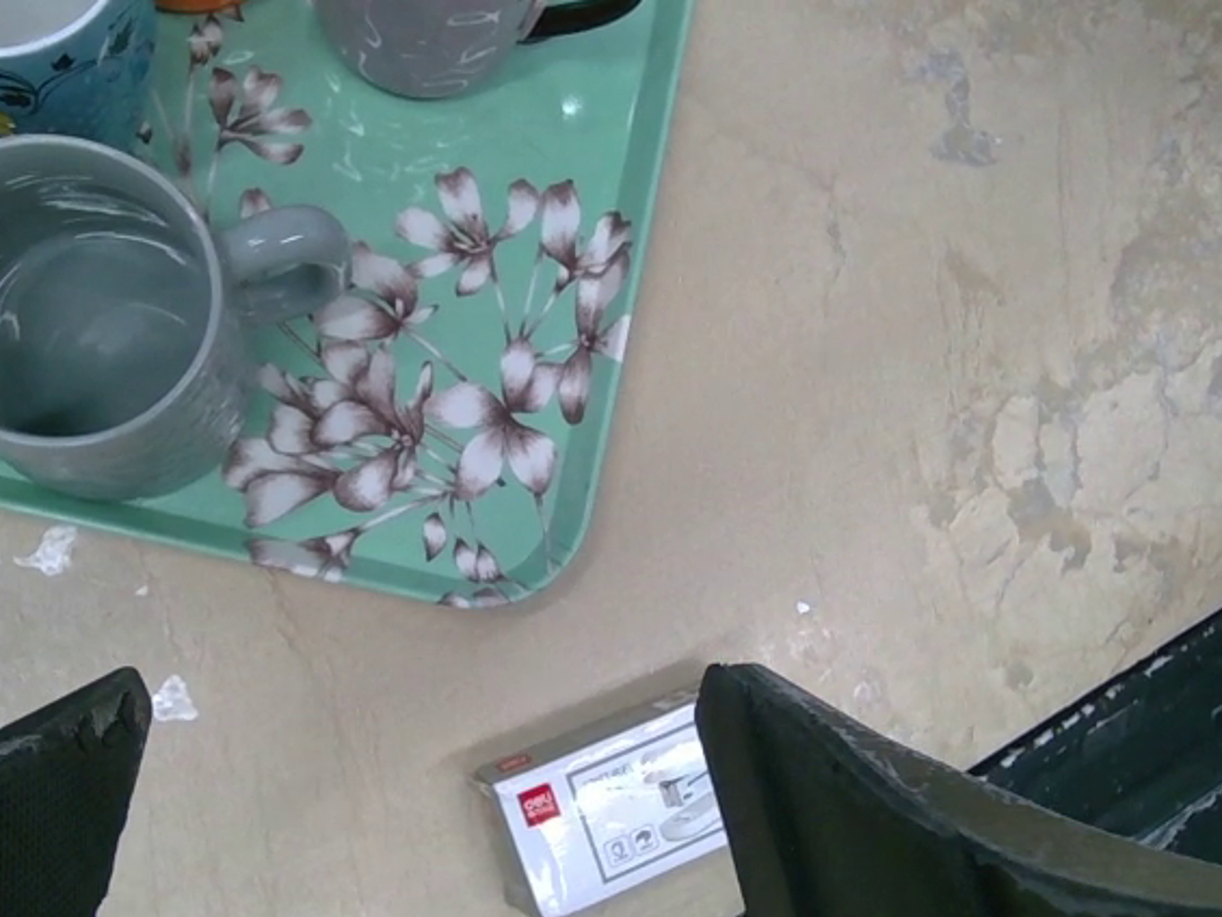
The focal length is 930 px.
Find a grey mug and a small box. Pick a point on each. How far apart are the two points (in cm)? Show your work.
Grey mug: pixel (422, 44), depth ≈ 33.2 cm
Small box: pixel (602, 794), depth ≈ 33.0 cm
Gap in the image plane ≈ 27.5 cm
Depth gap = 33.2 − 33.0 = 0.2 cm
Total distance = √(gap in the image plane² + depth gap²) = √(27.5² + 0.2²) = 27.5 cm
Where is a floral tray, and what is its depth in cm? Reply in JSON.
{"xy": [405, 481], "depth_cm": 35.6}
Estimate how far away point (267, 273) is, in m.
0.309
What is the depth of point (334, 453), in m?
0.351
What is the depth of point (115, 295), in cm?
33.7
